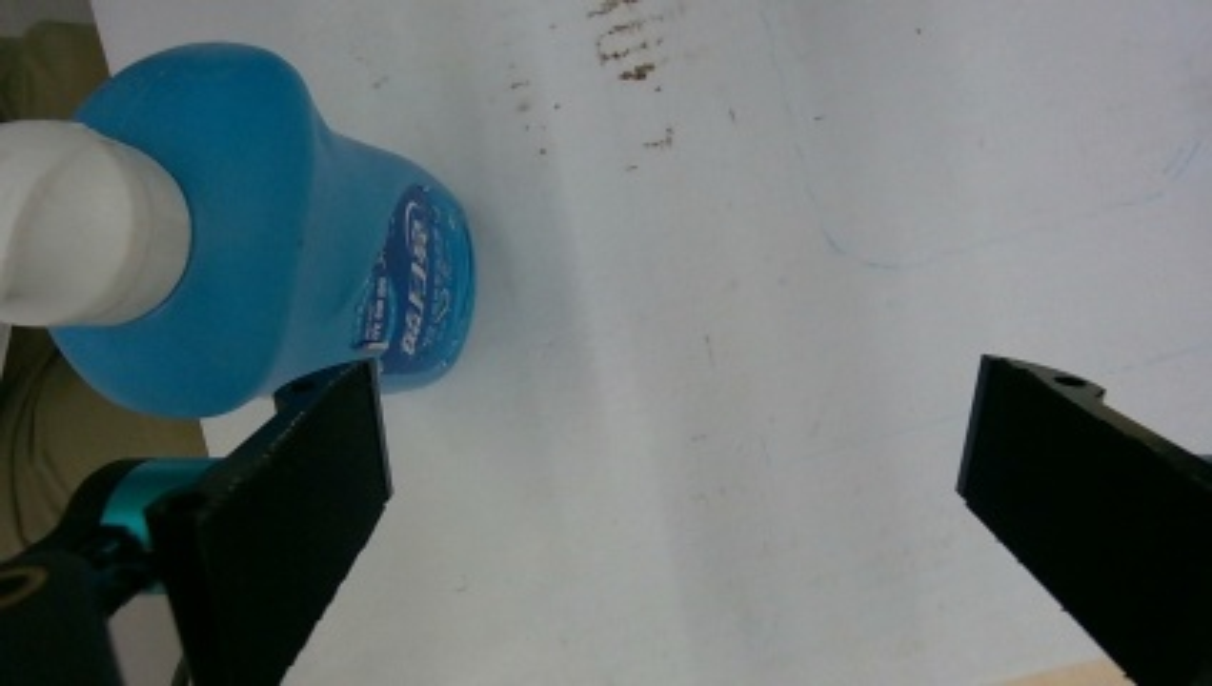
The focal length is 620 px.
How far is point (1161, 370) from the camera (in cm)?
27.9
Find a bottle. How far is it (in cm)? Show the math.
Pixel: (238, 250)
Edge pixels: (203, 44), (251, 395)
Size in pixels = √((251 - 203)² + (395 - 44)²) = 354 px
Real size ≈ 7.4 cm
Depth = focal length · real size / size in pixels = 620 · 7.4 / 354 = 13.0 cm
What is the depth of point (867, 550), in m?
0.28
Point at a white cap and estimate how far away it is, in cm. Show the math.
Pixel: (95, 212)
Edge pixels: (95, 132), (95, 324)
Size in pixels = 324 - 132 = 192 px
Real size ≈ 3.2 cm
Depth = focal length · real size / size in pixels = 620 · 3.2 / 192 = 10.3 cm
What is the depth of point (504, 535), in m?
0.28
